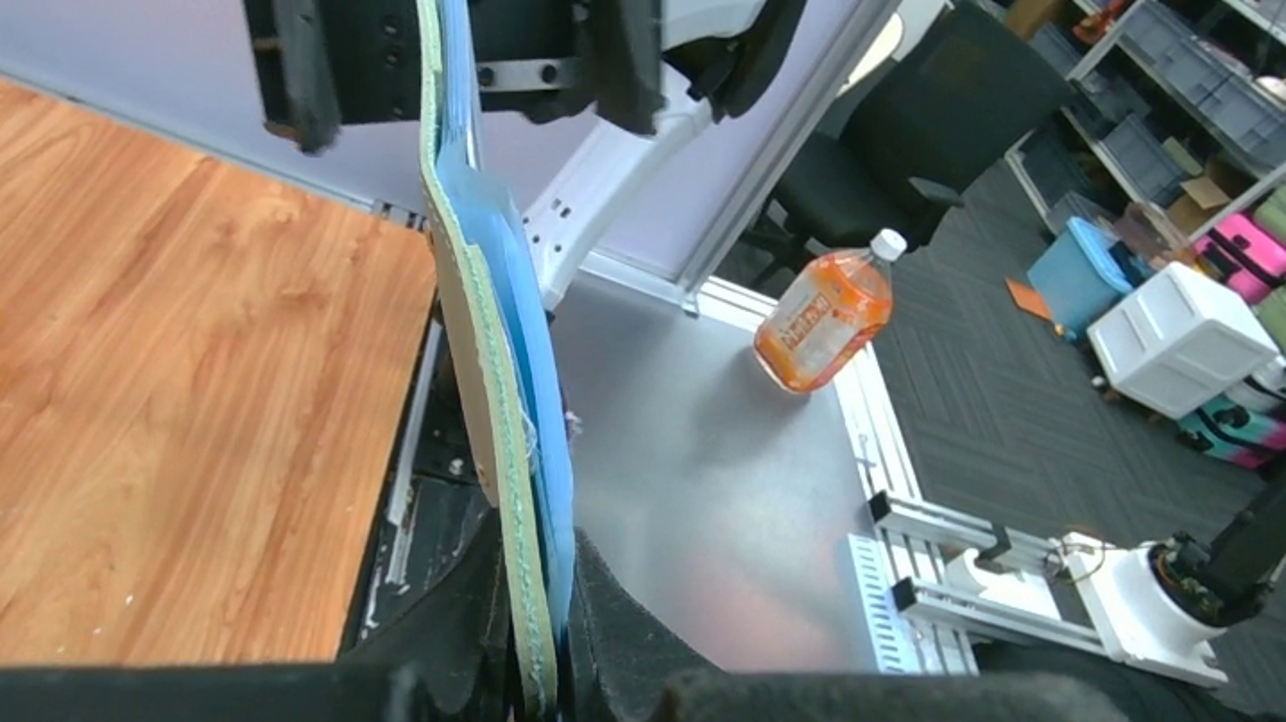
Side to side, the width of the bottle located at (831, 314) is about 10.3 cm.
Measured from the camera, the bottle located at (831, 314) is 83.4 cm away.
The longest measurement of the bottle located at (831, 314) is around 20.3 cm.
